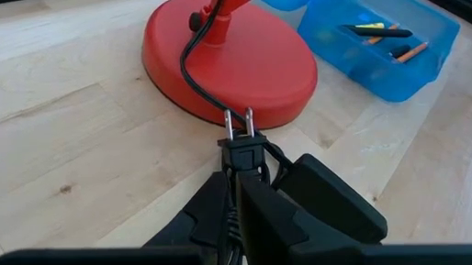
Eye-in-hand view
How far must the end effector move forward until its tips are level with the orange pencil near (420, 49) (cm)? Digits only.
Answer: 28.5
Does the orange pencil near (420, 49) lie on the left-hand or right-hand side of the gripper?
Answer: right
